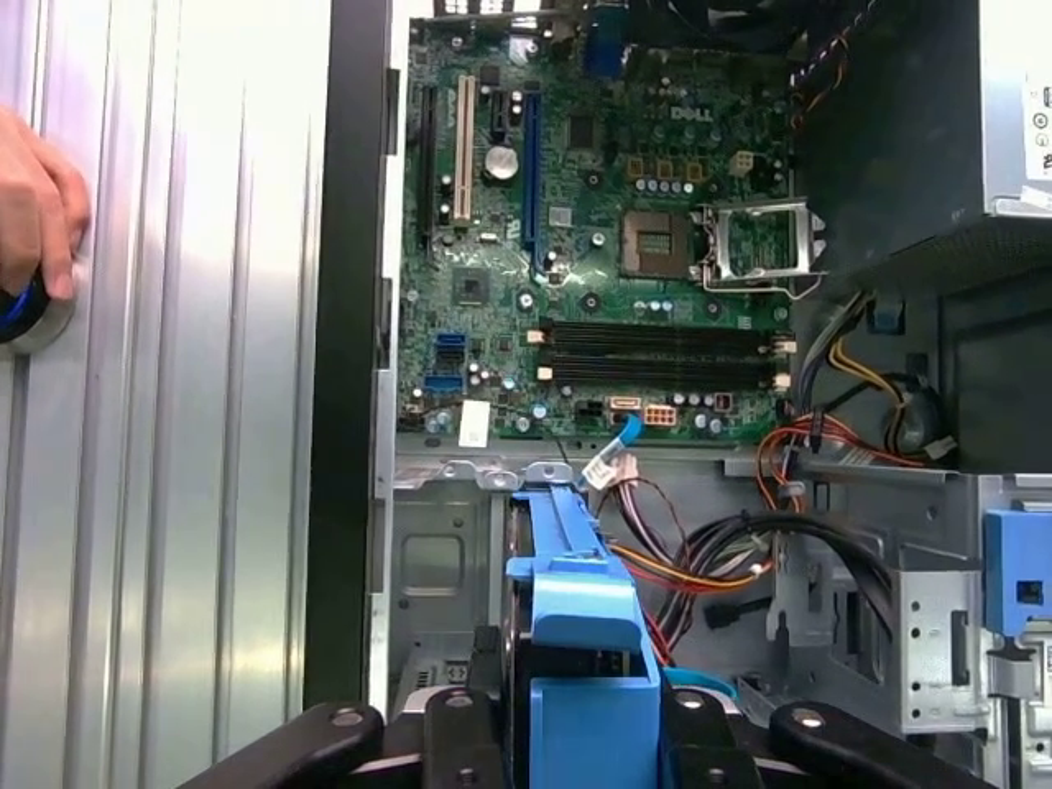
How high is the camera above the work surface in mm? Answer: 391 mm.
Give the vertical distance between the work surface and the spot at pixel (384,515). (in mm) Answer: 166 mm.
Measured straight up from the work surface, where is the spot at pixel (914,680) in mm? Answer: 157 mm.
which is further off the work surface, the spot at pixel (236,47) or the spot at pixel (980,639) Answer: The spot at pixel (980,639).
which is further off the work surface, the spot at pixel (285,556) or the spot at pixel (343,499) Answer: The spot at pixel (343,499).
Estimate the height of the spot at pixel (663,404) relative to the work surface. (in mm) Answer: 16 mm.
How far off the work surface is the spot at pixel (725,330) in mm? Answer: 17 mm.
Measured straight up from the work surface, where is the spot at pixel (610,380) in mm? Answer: 18 mm.
